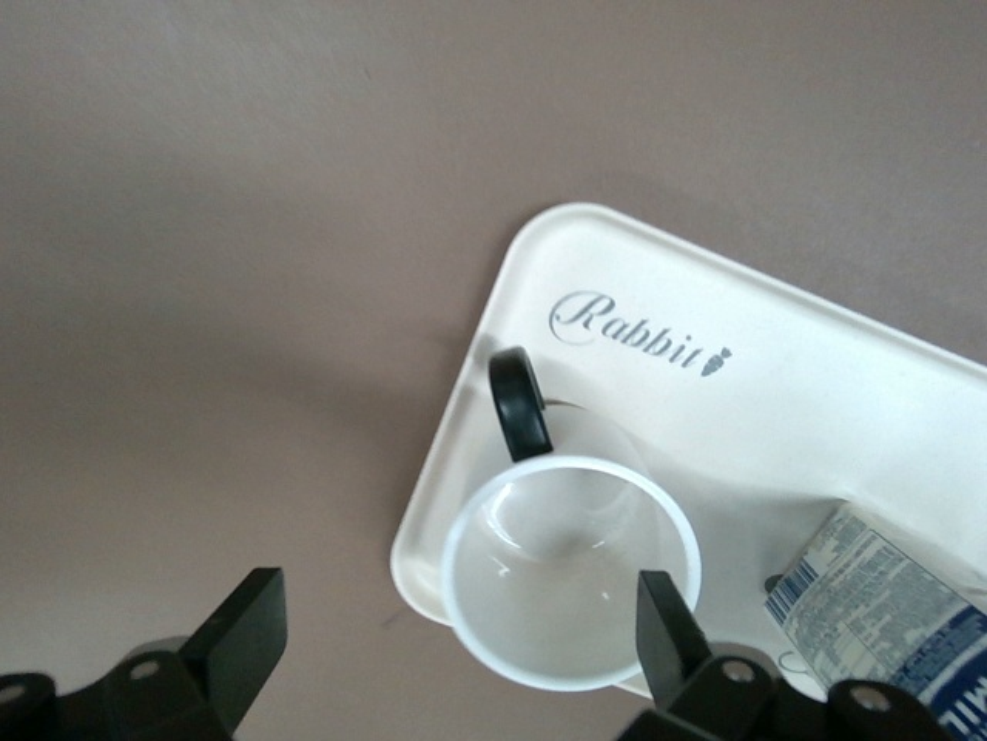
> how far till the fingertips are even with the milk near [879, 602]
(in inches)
3.1 in
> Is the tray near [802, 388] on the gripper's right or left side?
Right
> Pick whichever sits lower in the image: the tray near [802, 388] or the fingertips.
The fingertips
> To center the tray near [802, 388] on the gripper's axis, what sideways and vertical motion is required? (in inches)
Right by 6.2 in, then up by 1.8 in
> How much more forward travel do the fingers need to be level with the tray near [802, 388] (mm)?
128 mm
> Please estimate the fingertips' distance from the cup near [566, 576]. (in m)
0.144 m
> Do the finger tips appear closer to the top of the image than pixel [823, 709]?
Yes
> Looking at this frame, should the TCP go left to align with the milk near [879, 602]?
No
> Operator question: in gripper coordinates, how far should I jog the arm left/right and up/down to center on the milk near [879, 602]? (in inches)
Right by 6.6 in, then down by 1.5 in
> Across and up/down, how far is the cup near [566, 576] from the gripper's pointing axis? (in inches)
Right by 1.7 in, then down by 1.9 in
